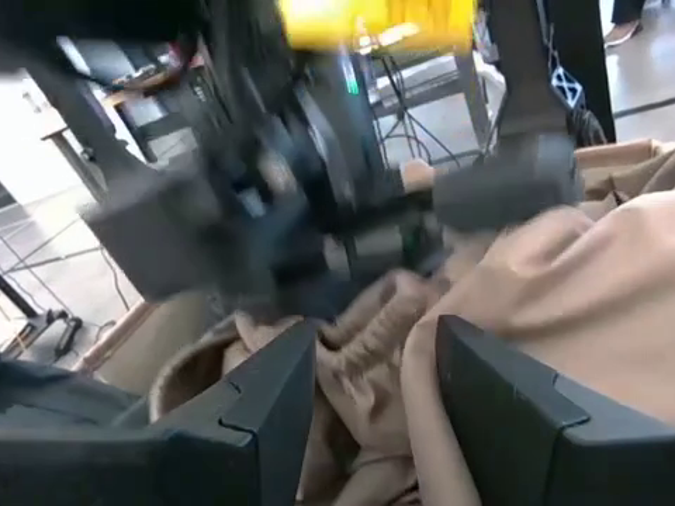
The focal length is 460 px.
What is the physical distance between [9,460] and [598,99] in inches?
37.65

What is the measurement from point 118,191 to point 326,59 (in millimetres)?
71

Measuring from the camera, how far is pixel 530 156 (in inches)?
4.12

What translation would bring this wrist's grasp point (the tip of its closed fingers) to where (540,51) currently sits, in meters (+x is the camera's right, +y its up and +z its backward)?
(0.169, 0.199, -0.292)

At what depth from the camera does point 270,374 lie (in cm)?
7.3

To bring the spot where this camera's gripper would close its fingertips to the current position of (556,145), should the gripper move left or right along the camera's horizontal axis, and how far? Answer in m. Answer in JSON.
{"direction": "right", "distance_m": 0.040}

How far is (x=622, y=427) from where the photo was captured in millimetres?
57

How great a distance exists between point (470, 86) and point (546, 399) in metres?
2.232

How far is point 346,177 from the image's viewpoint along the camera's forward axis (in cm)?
14.1

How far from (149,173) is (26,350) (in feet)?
10.413

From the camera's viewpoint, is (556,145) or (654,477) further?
(556,145)

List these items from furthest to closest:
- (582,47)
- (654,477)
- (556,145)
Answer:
(582,47) > (556,145) > (654,477)

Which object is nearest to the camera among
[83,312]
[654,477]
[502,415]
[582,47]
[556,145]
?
[654,477]

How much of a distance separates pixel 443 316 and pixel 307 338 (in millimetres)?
35

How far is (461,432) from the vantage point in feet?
0.298

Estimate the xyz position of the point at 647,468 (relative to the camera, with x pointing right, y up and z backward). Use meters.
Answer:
(0.031, -0.022, -0.045)

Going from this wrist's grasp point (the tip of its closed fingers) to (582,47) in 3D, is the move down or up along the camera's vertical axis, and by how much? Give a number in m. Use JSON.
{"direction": "up", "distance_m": 0.375}

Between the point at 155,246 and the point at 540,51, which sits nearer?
the point at 155,246

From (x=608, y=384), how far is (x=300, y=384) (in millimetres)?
71

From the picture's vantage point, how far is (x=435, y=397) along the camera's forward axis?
0.322 ft

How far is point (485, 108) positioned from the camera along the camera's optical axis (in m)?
2.136

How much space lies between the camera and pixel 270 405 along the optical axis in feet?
0.206

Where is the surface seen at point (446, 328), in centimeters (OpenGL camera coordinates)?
(2.4, -1.7, -10.1)

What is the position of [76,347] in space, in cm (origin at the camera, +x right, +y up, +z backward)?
(-145.0, -52.8, -251.8)

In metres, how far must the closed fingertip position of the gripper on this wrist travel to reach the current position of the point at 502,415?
0.039

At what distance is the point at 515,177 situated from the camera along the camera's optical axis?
106 mm

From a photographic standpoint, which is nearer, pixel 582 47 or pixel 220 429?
pixel 220 429
